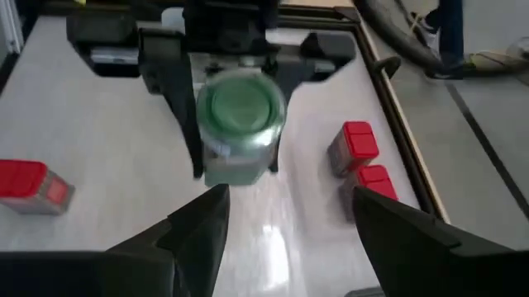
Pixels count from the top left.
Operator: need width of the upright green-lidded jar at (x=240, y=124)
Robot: 4.4cm
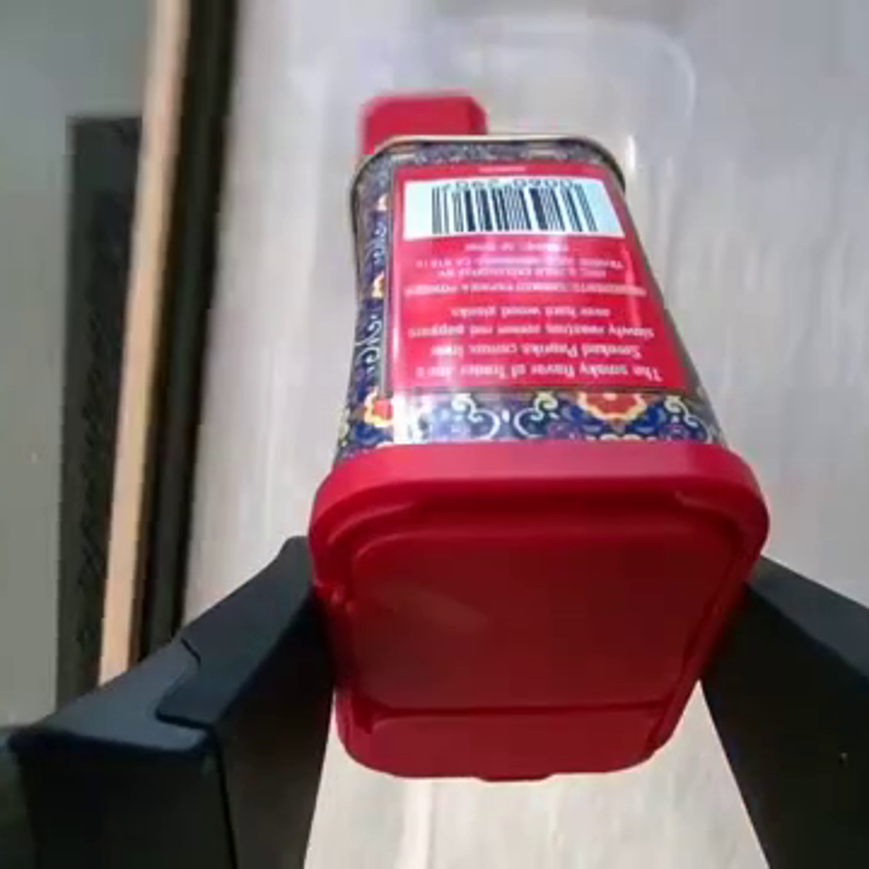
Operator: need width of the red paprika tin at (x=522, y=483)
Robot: 3.9cm
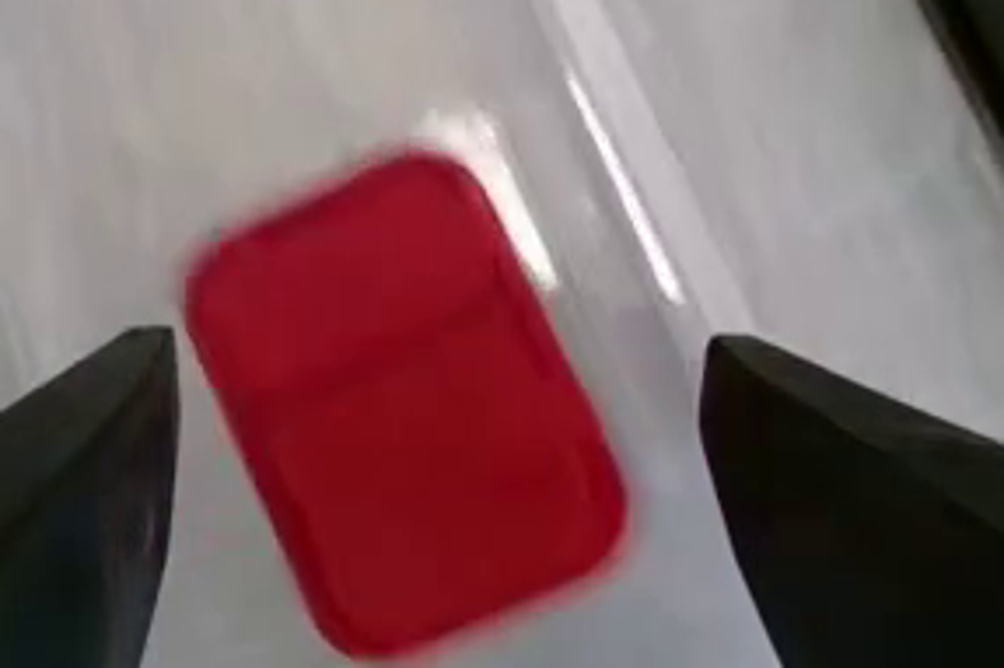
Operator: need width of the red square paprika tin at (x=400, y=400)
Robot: 4.5cm
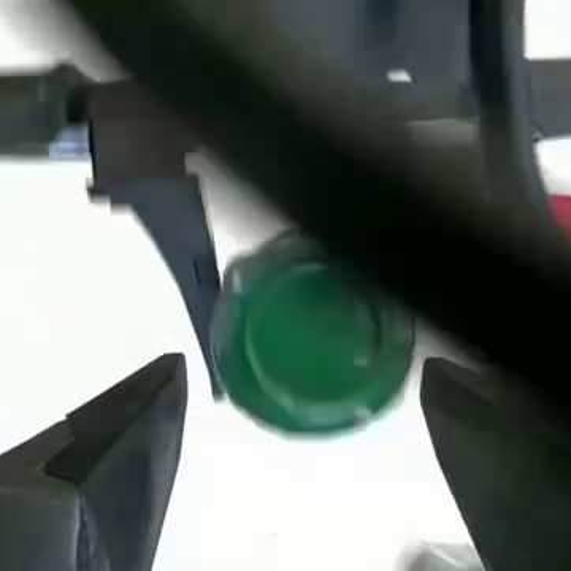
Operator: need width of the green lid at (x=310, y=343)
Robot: 4.5cm
